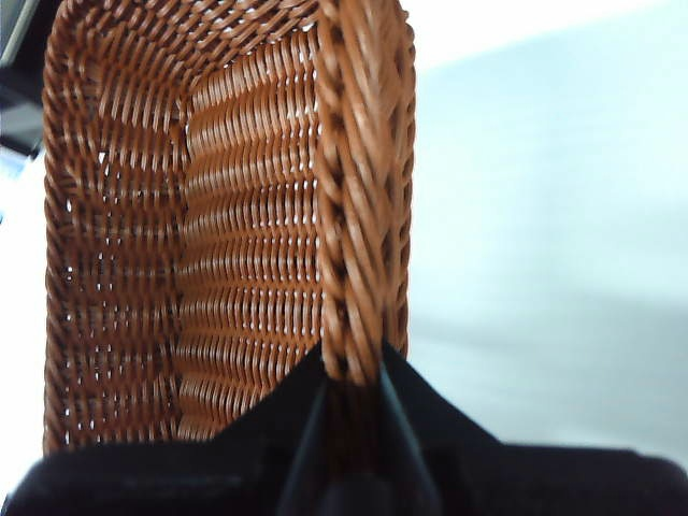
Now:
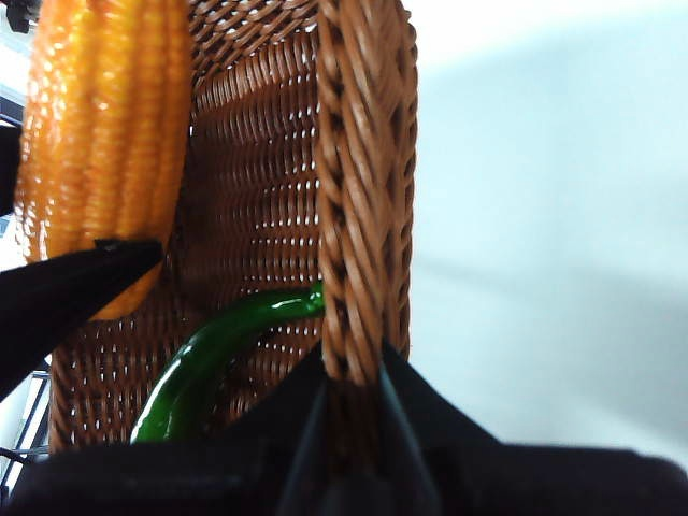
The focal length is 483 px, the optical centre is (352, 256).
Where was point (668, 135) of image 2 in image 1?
[500, 209]
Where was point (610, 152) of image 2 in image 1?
[458, 226]
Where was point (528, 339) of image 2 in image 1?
hidden
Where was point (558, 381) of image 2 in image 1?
hidden
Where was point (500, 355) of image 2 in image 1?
hidden
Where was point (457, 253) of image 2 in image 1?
hidden
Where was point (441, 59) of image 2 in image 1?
hidden
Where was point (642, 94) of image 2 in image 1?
[479, 175]
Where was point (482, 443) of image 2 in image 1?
on the gripper
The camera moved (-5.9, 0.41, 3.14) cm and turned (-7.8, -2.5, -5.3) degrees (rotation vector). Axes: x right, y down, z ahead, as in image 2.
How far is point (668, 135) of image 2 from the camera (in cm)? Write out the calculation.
Match in image 1: (500, 209)
Lens distortion: small
Without the rotation = (500, 209) rotated by (7.8, 2.5, 5.3) degrees = (534, 156)
Parallax in x = 534 - 668 = -134 px
Pixels from centre = 534 - 352 = 182 px
Depth = (focal length * move right - pixels from centre * move ahead) / parallax = (483 * (-5.9) - 182 * 3.14) / (-134) = (-2849.7 - 571.48) / (-134) = -3421.18 / (-134) = 25.5 cm
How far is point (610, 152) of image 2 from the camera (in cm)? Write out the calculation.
Match in image 1: (458, 226)
Lens distortion: small
Without the rotation = (458, 226) rotated by (7.8, 2.5, 5.3) degrees = (488, 170)
Parallax in x = 488 - 610 = -122 px
Pixels from centre = 488 - 352 = 136 px
Depth = (focal length * move right - pixels from centre * move ahead) / parallax = (483 * (-5.9) - 136 * 3.14) / (-122) = (-2849.7 - 427.04) / (-122) = -3276.74 / (-122) = 26.9 cm
